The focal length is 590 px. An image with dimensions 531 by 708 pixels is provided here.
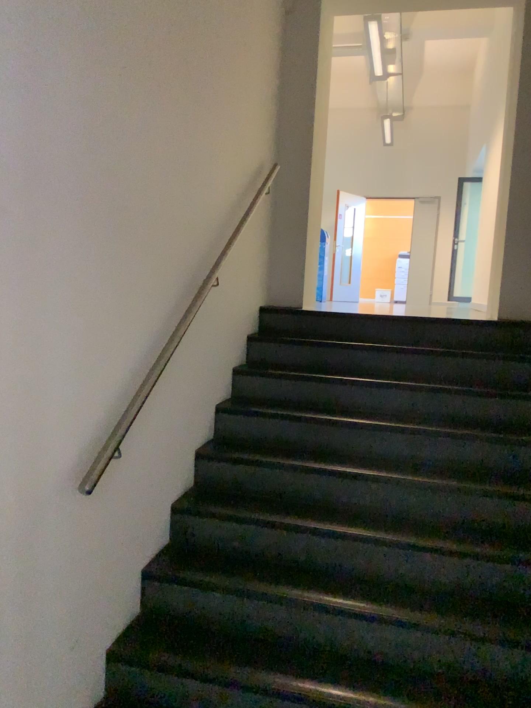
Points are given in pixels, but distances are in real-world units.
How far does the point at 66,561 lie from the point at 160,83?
64.0 inches

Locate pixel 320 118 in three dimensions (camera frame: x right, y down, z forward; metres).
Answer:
(0.38, -1.55, 4.00)

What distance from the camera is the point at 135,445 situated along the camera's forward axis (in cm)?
212

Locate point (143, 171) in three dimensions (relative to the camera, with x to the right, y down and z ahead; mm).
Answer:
(-414, -600, 2018)

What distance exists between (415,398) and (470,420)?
0.30 metres

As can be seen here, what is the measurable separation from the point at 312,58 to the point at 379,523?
2988mm

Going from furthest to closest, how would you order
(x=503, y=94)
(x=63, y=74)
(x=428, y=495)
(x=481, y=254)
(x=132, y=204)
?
(x=481, y=254) → (x=503, y=94) → (x=428, y=495) → (x=132, y=204) → (x=63, y=74)

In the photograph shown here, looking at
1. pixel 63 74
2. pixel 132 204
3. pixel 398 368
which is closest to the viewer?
pixel 63 74

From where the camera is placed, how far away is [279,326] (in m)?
3.64

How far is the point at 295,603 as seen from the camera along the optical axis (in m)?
2.16

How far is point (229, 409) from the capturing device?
10.2 ft

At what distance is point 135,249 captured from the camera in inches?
78.8

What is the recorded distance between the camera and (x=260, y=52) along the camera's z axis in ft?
11.1

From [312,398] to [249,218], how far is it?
1.10 meters

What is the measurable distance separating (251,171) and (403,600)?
93.7 inches

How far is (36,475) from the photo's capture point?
1.54 meters

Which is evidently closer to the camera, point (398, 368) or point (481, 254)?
point (398, 368)

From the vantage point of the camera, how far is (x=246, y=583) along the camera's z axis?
2.24 meters

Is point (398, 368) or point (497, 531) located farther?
point (398, 368)

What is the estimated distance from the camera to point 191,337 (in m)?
2.57

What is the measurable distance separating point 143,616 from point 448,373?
6.47ft

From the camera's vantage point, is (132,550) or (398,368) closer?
(132,550)

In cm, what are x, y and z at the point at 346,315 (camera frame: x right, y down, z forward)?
(52, -20, 377)
